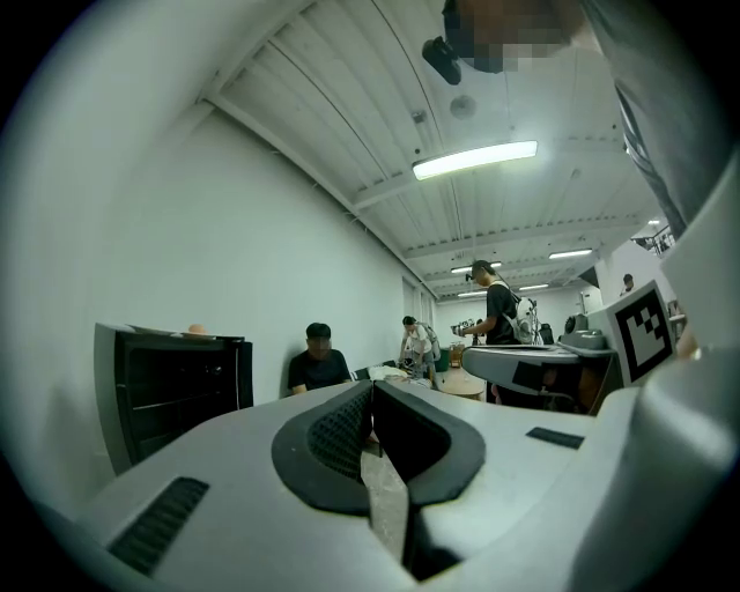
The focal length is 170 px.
How far away from the viewer does the surface at (393, 330) sit? Use centimetres. Answer in a sentence.
Answer: Its depth is about 291 cm.
How far away from the viewer does the surface at (274, 202) sit? Use centimetres. Answer in a sentence.
Answer: Its depth is about 131 cm.
How far away from the viewer does the surface at (238, 394) sit? Use centimetres. Answer in a sentence.
Answer: Its depth is about 45 cm.
How far away from the viewer does the surface at (269, 354) sit? Use centimetres. Answer in a sentence.
Answer: Its depth is about 115 cm.
How far away from the viewer does the surface at (503, 179) sit? Use centimetres. Answer in a sentence.
Answer: Its depth is about 164 cm.
How far away from the viewer does the surface at (238, 200) sit? Use centimetres. Answer in a sentence.
Answer: Its depth is about 104 cm.
